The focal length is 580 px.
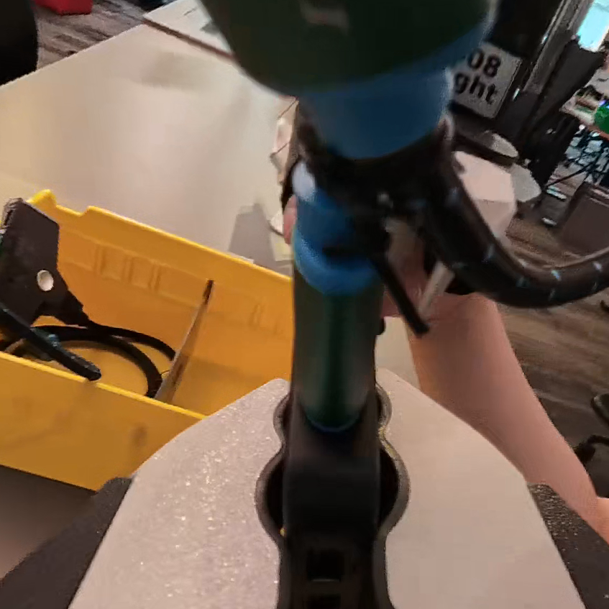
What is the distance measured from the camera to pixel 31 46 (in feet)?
5.001

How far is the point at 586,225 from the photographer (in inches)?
167.45

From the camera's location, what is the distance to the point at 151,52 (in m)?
1.587

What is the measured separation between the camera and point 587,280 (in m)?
0.096

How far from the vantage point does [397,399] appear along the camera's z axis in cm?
11.3

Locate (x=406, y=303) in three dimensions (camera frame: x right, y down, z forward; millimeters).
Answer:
(18, 1, 100)

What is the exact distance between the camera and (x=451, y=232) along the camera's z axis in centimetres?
6.7

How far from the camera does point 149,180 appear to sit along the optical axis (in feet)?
3.048

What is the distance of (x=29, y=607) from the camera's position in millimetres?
68

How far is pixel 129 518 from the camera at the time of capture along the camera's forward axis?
0.083 metres
